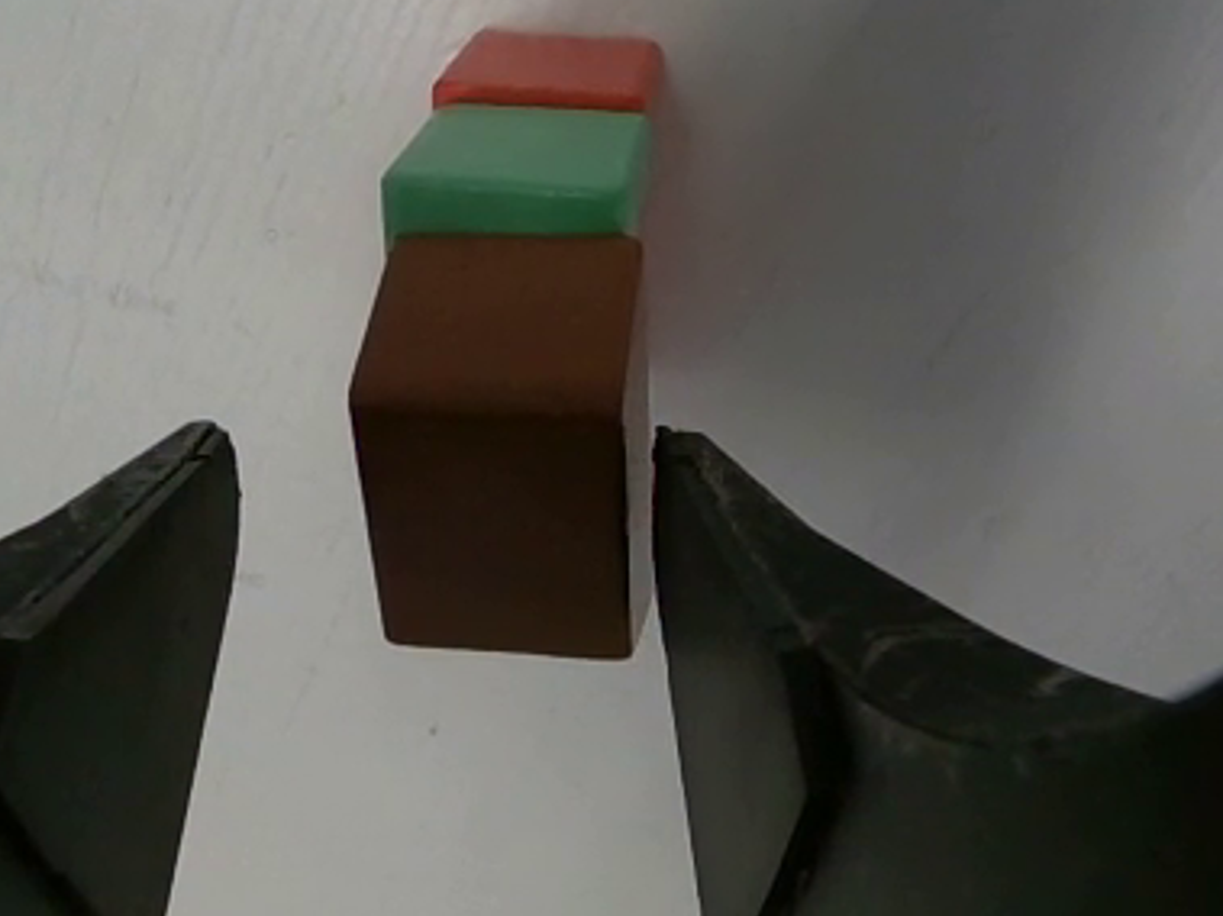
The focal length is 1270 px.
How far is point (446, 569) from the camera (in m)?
0.146
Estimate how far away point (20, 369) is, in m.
0.251
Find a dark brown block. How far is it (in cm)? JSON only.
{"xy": [498, 382], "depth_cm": 13.4}
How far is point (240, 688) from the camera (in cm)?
27.9
